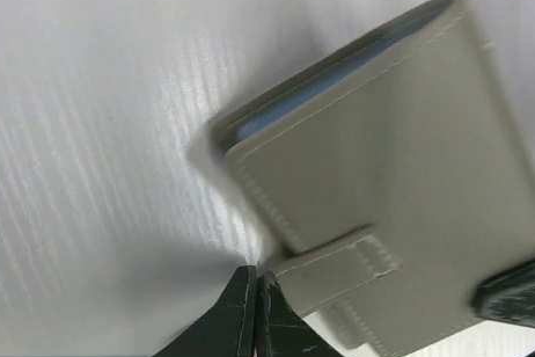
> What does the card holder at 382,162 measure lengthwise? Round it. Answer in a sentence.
Tip to tip, the card holder at 382,162 measures about 10 cm.
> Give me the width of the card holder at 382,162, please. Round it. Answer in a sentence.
Width-wise, the card holder at 382,162 comes in at 7 cm.
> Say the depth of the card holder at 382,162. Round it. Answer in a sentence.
Relative to the camera, the card holder at 382,162 sits at a depth of 12 cm.
